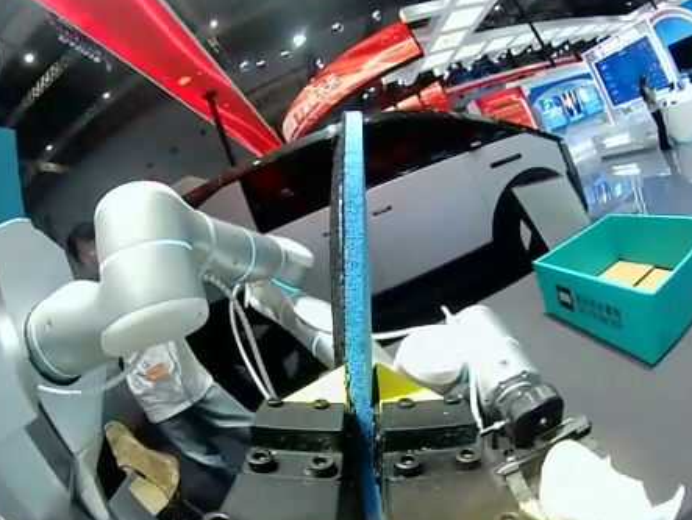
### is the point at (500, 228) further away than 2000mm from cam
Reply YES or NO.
YES

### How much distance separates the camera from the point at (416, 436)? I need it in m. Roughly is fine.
0.07

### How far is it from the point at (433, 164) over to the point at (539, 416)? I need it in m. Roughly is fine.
2.48

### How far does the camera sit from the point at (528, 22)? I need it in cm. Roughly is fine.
544

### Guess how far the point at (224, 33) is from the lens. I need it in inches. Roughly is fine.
188

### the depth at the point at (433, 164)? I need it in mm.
2542

